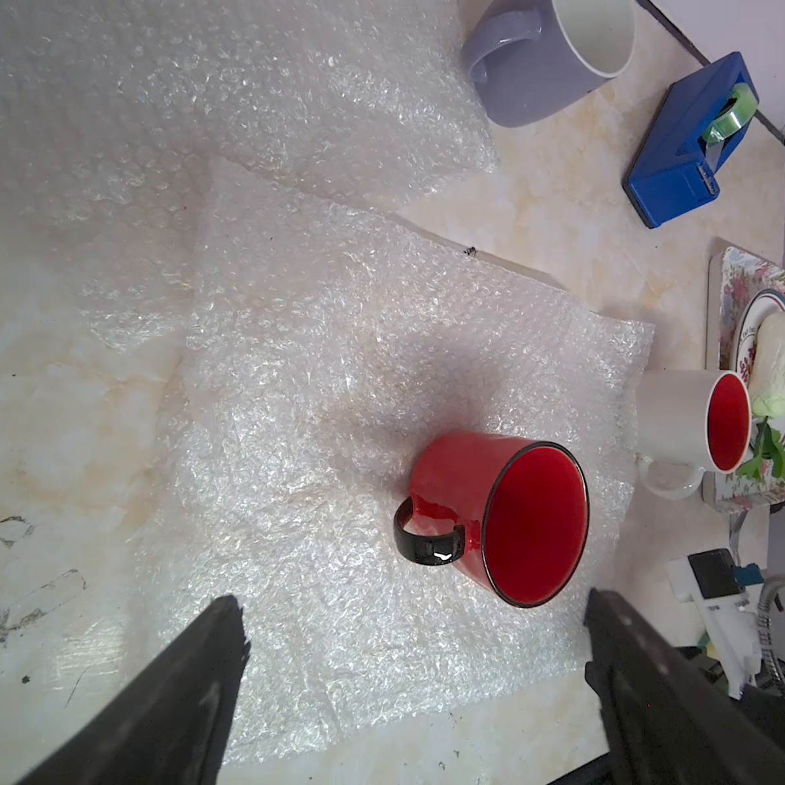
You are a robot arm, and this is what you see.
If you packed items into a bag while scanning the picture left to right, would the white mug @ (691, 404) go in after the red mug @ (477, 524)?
Yes.

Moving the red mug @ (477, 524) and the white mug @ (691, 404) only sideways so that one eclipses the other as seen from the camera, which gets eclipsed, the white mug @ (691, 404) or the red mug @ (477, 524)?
The white mug.

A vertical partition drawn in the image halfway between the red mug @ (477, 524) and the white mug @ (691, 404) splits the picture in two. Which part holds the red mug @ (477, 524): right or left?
Left.

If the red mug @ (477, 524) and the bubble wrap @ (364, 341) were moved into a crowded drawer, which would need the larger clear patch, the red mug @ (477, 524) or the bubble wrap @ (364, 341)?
The bubble wrap.

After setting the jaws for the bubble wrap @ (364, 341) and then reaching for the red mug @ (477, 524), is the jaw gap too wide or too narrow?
Too wide.

